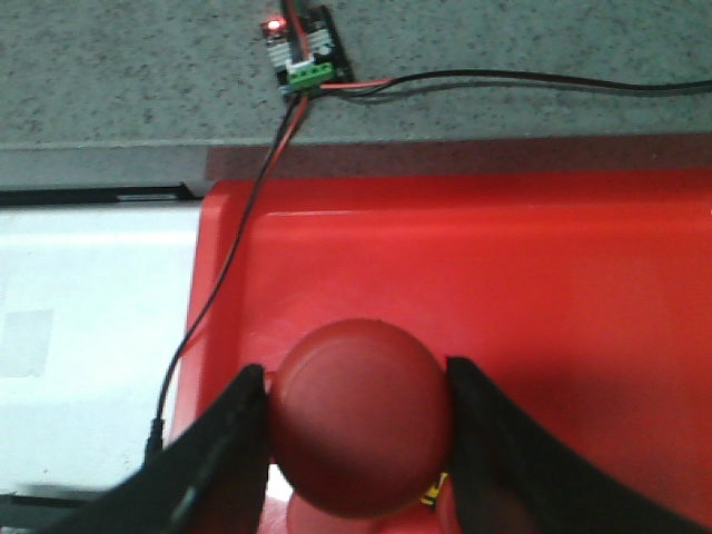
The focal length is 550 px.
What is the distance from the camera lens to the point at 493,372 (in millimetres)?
306

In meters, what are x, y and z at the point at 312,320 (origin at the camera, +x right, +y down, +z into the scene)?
(-0.024, 0.040, 0.324)

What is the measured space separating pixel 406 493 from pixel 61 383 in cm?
29.4

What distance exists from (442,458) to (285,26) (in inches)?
8.99

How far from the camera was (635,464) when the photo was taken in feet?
0.934

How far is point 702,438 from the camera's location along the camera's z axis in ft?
0.937

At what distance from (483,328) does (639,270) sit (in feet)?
0.312

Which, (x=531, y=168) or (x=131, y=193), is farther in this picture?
(x=131, y=193)

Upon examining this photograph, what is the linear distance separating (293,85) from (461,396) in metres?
0.196

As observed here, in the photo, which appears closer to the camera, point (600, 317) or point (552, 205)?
point (600, 317)

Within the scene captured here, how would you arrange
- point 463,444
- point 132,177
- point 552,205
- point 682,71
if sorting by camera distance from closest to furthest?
point 463,444 → point 682,71 → point 132,177 → point 552,205

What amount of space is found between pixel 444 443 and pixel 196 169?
226 millimetres

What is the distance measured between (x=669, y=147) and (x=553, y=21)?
82 millimetres

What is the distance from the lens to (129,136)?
0.875 feet

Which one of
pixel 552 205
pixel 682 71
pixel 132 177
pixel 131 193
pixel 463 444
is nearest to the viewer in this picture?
pixel 463 444

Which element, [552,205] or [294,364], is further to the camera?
[552,205]

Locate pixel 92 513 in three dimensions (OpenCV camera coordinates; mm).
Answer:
(-31, 31, 65)

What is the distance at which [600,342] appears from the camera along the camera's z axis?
1.002ft

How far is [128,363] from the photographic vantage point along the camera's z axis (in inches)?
12.89

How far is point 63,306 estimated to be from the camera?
1.124ft

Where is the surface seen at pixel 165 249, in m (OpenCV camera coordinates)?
(-0.119, -0.003, 0.349)

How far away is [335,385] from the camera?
101 millimetres

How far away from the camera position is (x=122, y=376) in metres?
0.325
